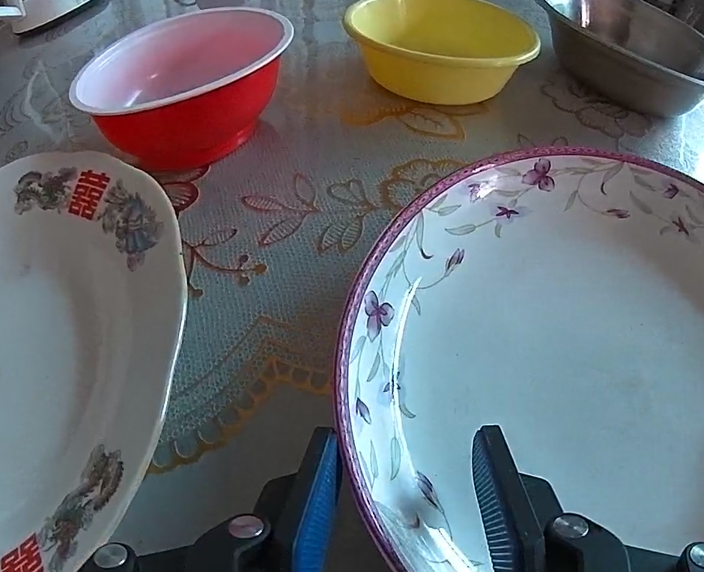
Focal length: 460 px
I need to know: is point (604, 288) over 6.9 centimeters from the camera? Yes
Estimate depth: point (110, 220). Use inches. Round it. Roughly 6 inches.
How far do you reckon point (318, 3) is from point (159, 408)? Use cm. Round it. They're about 36 centimeters apart.
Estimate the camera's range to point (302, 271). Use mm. I'd estimate 173 millimeters.
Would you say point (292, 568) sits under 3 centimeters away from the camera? No
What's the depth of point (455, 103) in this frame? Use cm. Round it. I'd estimate 23 centimeters.
